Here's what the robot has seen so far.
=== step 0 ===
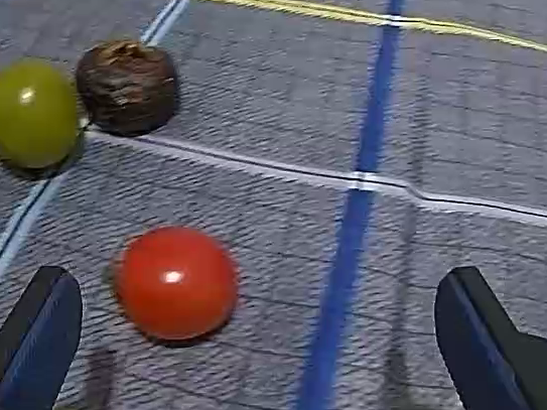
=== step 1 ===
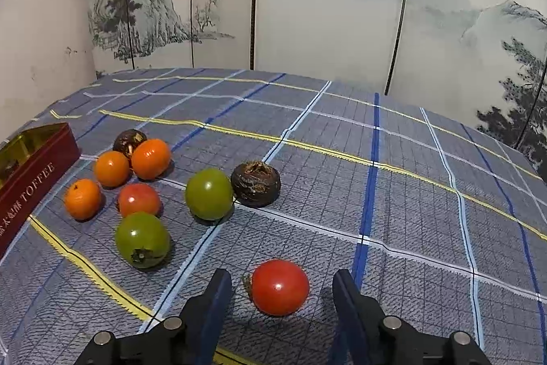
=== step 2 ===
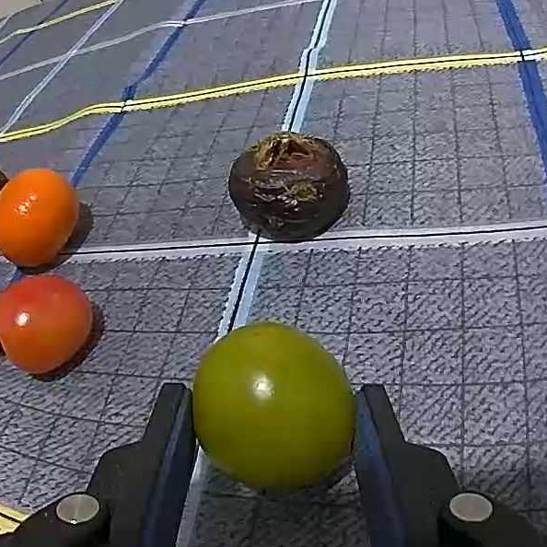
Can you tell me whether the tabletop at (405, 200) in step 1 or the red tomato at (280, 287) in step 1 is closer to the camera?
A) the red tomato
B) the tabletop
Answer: A) the red tomato
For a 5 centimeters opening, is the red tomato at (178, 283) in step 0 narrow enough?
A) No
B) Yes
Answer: B) Yes
